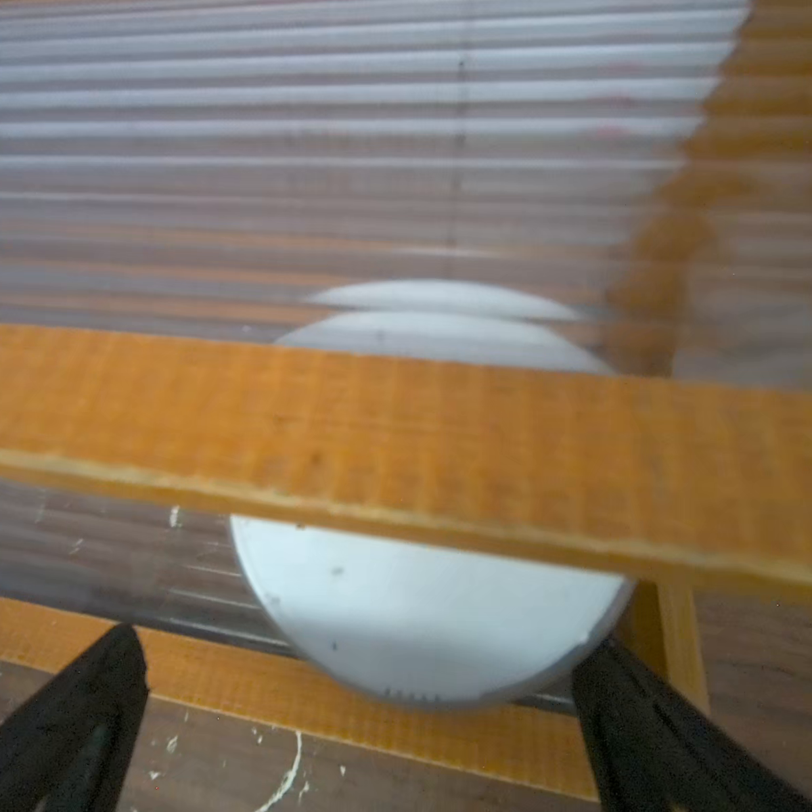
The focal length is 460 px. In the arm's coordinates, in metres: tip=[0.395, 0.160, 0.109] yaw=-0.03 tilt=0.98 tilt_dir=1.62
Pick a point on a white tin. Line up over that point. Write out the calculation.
White tin: pixel (422, 612)
Where the gripper would land: (354, 654)
Offset right in the image ≈ 0.015 m
Offset up in the image ≈ 0.005 m
Image right, in the arm's axes = (cos(yaw), sin(yaw)) = (cos(-0.03), sin(-0.03)) = (1.000, -0.030)
Image up, in the arm's axes = (-sin(yaw), cos(yaw)) = (0.030, 1.000)
Move = offset right × image right + offset up × image up = 0.015 × (1.000, -0.030) + 0.005 × (0.030, 1.000) = (0.015, 0.005) m
Target = tip + move = (0.395, 0.160) + (0.015, 0.005) = (0.410, 0.165) m
Distance to move = √(0.015² + 0.005²) = 0.016 m
Lined up before the move (within 0.02 m)? 0.016 < 0.02, so yes
